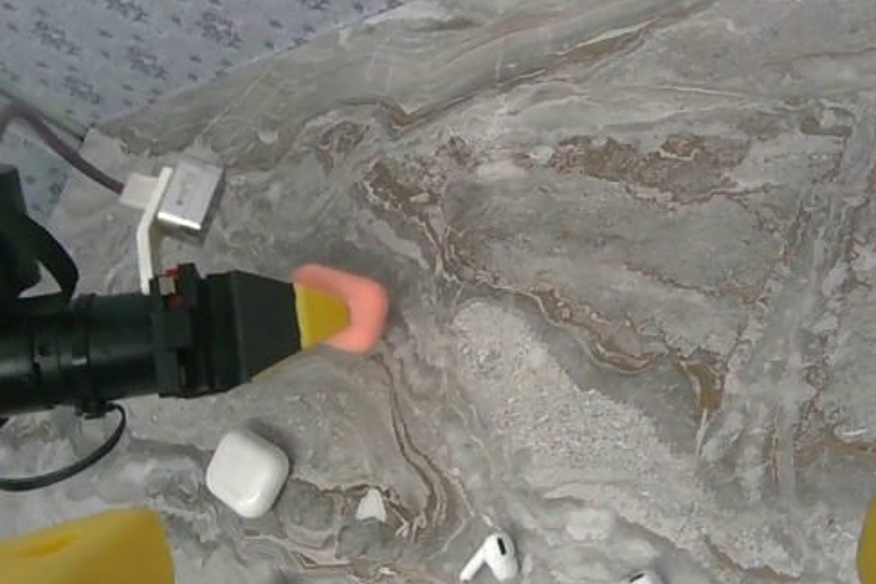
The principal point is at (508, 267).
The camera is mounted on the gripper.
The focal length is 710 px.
- Tell me the x, y and z of the earbuds as seen from the camera, in centimetres, with x right, y down, z forward.
= (-0.8, 14.0, 33.6)
